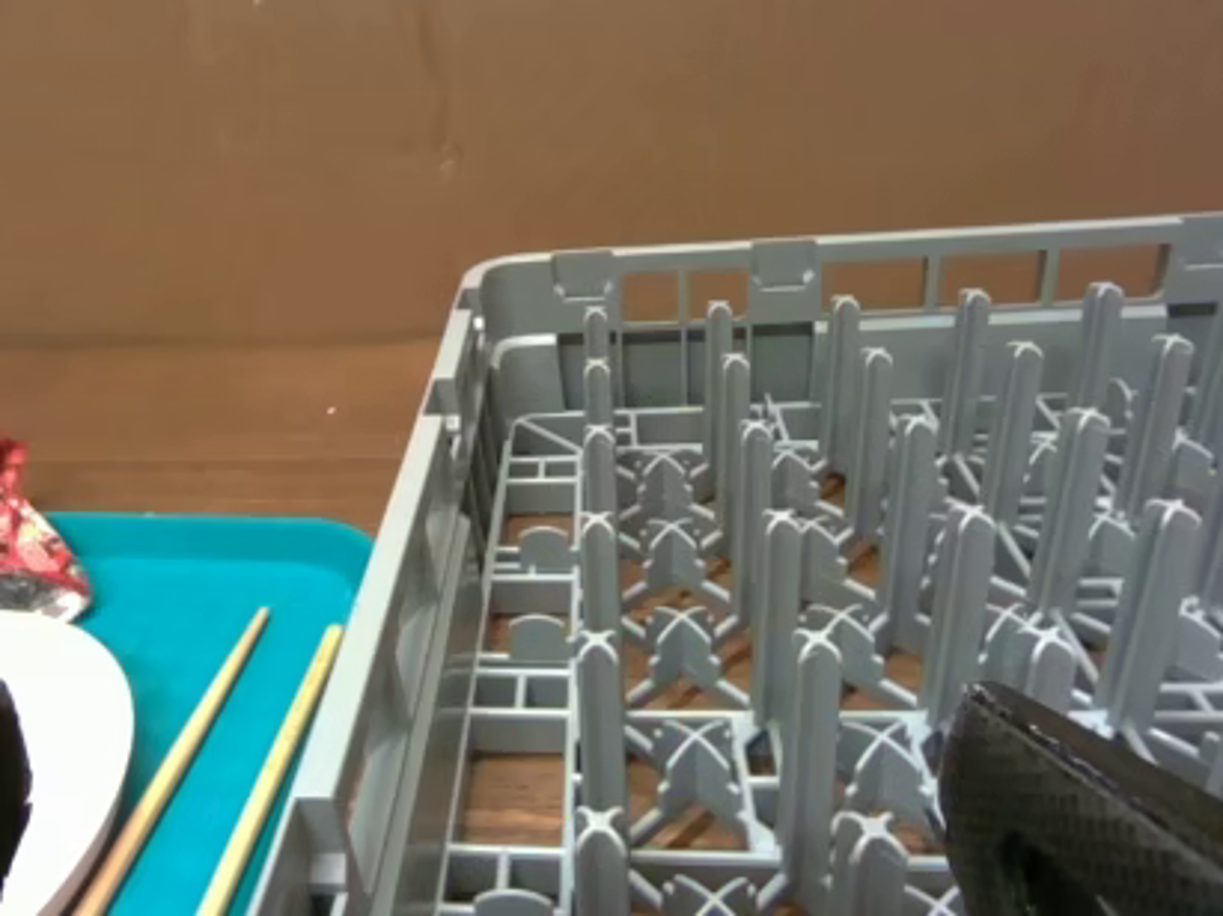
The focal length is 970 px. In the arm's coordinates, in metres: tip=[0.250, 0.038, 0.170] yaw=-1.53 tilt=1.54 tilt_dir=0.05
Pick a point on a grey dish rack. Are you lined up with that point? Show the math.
Grey dish rack: at (656, 631)
Going straight down, the gripper lands: below the picture
Gap right in the picture ≈ 0.045 m
Gap up in the picture ≈ 0.195 m
Picture right, in the arm's axes = (cos(yaw), sin(yaw)) = (cos(-1.53), sin(-1.53)) = (0.041, -0.999)
Picture up, in the arm's axes = (-sin(yaw), cos(yaw)) = (0.999, 0.041)
Move = gap right × picture right + gap up × picture up = 0.045 × (0.041, -0.999) + 0.195 × (0.999, 0.041) = (0.197, -0.037) m
Target = tip + move = (0.250, 0.038) + (0.197, -0.037) = (0.447, 0.001) m
Distance to move = √(0.197² + (-0.037)²) = 0.200 m
Lined up (within 0.02 m)? 0.200 ≥ 0.02, so no
